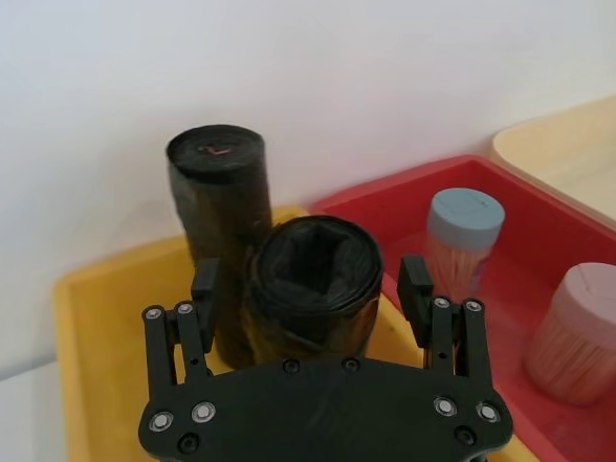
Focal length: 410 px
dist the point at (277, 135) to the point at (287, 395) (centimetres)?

20.8 centimetres or so.

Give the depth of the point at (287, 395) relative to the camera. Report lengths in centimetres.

It's about 11.6 centimetres away.

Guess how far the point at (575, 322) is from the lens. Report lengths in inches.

Approximately 9.4 inches.

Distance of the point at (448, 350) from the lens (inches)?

It's roughly 5.6 inches from the lens.

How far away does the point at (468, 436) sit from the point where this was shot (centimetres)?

Around 10.6 centimetres.

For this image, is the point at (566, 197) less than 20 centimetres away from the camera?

Nope.

